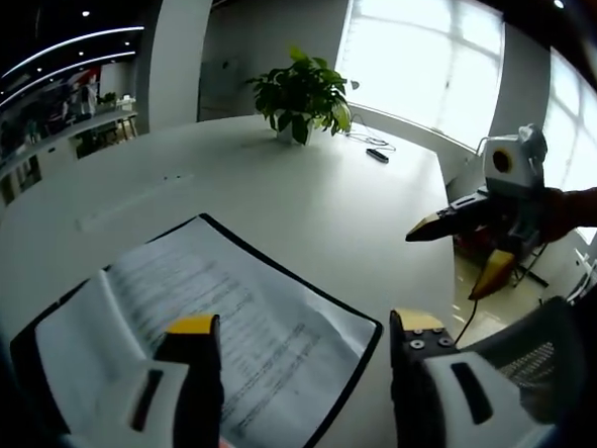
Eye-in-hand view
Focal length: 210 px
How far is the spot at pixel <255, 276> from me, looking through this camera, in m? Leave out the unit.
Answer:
0.244
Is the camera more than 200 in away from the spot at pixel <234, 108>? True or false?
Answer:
False
